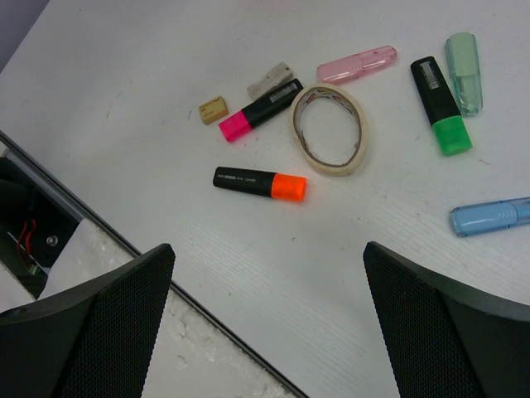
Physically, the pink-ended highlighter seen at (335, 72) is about 3.4 inches in length.
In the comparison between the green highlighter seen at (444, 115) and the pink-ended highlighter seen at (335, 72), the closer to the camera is the green highlighter.
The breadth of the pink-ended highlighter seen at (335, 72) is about 0.9 inches.
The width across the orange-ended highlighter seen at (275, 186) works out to 1.0 inches.
